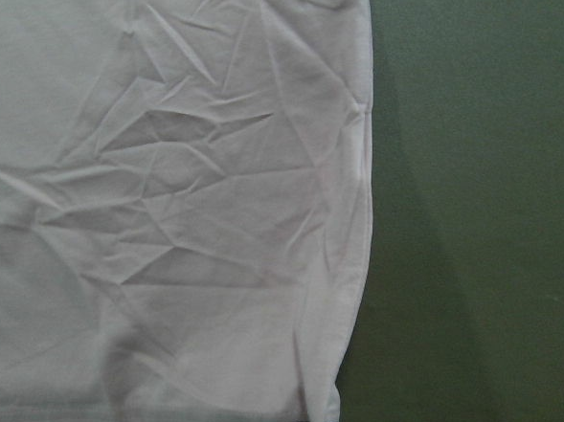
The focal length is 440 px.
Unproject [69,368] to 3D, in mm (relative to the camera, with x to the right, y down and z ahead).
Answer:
(-105, 78, 216)

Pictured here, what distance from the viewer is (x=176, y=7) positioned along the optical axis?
21.6cm

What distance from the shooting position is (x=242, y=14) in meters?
0.211

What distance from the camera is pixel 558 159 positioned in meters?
0.188

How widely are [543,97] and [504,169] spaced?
0.115 ft

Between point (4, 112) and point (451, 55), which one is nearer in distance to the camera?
point (451, 55)

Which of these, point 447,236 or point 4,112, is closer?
point 447,236

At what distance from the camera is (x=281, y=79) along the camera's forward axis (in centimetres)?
20.7

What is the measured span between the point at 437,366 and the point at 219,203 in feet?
0.397

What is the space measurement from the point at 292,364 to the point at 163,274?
0.074 metres

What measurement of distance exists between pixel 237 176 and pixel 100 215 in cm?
7.2

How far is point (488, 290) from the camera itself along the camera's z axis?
0.190 metres

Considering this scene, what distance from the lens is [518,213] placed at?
0.190m

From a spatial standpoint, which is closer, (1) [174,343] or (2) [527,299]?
(2) [527,299]

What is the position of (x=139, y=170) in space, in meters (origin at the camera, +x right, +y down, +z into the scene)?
(-0.070, -0.020, 0.215)

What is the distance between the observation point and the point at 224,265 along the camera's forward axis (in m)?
0.208

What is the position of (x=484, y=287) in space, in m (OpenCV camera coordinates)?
(0.086, 0.033, 0.190)

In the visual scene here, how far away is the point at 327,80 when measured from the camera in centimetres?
20.4

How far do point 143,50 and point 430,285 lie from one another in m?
0.176

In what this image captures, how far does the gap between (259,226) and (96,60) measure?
0.387 feet

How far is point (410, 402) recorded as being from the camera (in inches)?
7.58
